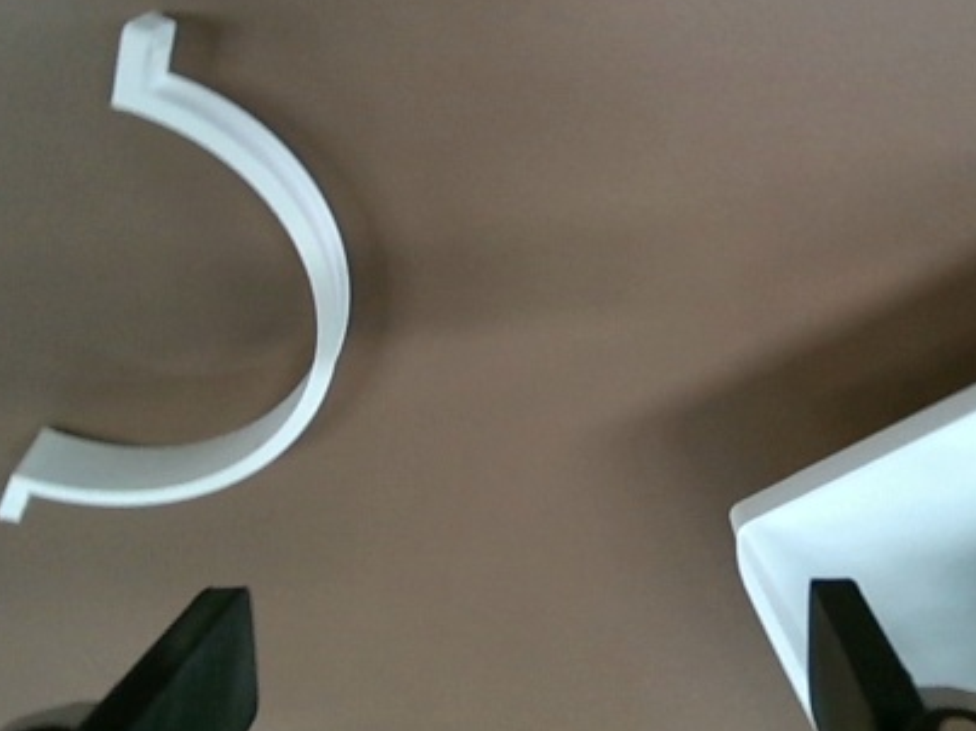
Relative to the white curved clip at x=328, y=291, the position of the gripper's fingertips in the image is lower.
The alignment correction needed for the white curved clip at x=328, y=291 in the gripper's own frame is 8.1 cm left and 3.4 cm up.
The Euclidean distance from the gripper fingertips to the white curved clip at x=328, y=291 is 18.0 cm.
